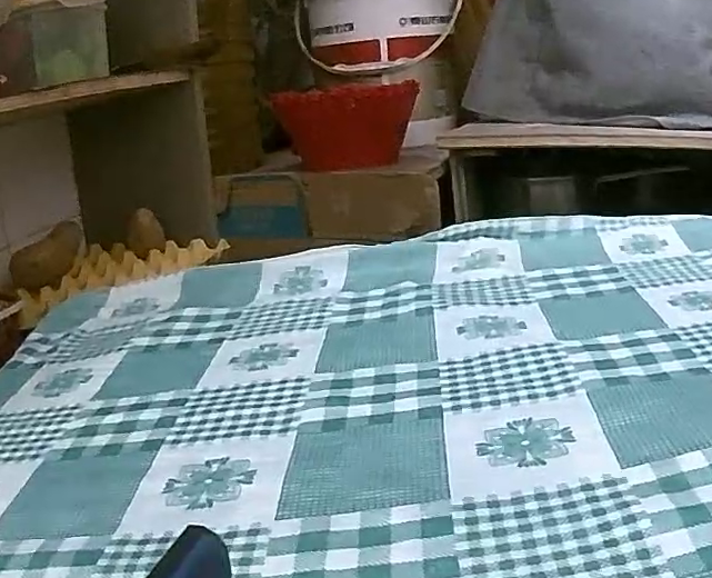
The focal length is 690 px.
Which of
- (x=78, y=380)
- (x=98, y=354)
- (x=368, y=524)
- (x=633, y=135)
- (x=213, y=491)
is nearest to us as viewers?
(x=368, y=524)

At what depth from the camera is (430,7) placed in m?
1.143

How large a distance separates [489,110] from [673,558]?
41.37 inches

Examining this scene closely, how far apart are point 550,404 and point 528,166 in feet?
2.679

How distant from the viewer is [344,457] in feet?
1.096

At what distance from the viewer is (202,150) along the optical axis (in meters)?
0.990

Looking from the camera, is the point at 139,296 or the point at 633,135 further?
the point at 633,135

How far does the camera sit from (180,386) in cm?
44.3

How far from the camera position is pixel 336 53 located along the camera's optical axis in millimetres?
1178

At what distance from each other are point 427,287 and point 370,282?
0.179 feet

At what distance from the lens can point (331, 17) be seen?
116.6cm

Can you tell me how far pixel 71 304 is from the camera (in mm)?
649

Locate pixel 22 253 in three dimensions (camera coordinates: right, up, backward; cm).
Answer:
(-47.1, 5.5, -88.2)

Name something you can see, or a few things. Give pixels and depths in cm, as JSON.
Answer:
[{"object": "green-and-white checked cloth", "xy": [463, 434], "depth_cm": 33.9}, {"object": "low cabinet", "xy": [674, 189], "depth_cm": 114.0}]

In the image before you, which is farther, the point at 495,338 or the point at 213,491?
the point at 495,338

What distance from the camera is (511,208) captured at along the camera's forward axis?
110.2 centimetres

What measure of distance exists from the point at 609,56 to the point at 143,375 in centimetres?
85.4

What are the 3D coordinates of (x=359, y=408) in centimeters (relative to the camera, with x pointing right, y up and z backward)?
(0.1, -6.7, -38.4)
